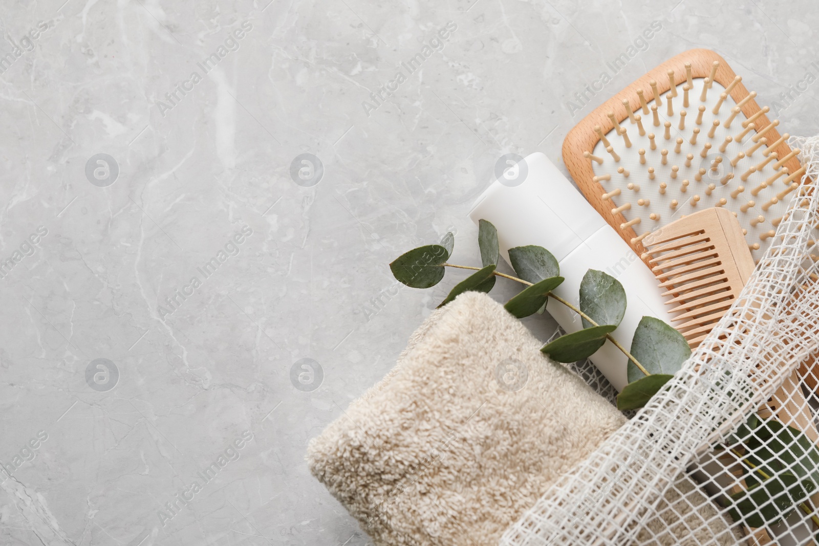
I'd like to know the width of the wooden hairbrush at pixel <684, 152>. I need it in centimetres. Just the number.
9.2
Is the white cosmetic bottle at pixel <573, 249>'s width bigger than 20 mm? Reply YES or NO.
YES.
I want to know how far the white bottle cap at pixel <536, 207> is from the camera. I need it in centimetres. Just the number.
28.3
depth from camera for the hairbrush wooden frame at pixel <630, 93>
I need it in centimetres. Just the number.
29.7
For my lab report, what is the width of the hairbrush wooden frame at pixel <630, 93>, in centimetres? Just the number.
8.6
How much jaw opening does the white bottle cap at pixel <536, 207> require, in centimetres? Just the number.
4.7
